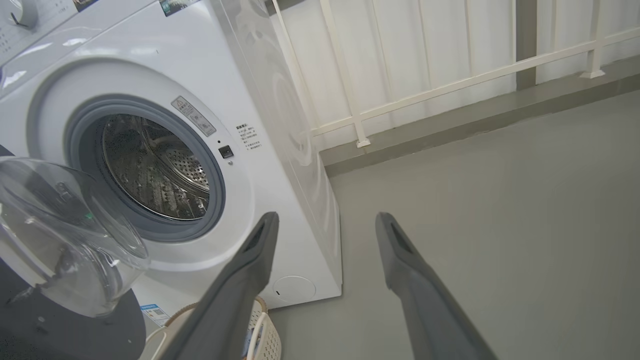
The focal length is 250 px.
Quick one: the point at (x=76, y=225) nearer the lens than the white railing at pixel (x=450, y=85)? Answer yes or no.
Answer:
Yes.
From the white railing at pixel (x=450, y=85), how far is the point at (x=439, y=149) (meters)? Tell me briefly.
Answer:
About 0.299m apart.
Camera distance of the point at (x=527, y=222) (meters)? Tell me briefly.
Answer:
Depth: 0.622m.
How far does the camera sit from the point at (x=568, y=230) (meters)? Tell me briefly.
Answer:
About 0.559m from the camera.
